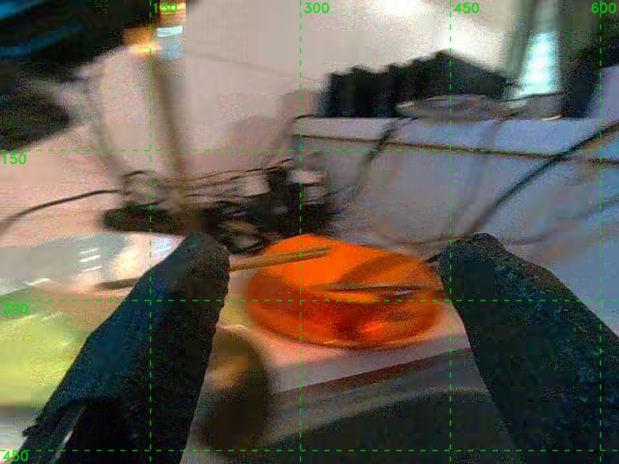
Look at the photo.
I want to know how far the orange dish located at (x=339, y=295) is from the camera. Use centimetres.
34.4 centimeters
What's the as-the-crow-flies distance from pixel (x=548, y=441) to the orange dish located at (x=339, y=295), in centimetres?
28.5 centimeters
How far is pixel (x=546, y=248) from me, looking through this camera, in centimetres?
41.7 centimeters
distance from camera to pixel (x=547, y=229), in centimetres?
41.7 centimeters
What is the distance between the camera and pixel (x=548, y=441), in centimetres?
6.1 centimeters
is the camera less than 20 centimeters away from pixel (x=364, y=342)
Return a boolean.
false
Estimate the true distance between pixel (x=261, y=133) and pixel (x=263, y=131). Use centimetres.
0.8 centimeters
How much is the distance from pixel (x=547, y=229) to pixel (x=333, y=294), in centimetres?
25.2 centimeters
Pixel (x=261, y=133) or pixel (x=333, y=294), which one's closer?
pixel (x=333, y=294)
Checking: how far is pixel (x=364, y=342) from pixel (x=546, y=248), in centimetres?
22.7 centimeters
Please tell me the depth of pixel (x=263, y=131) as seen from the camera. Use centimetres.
88.2 centimeters
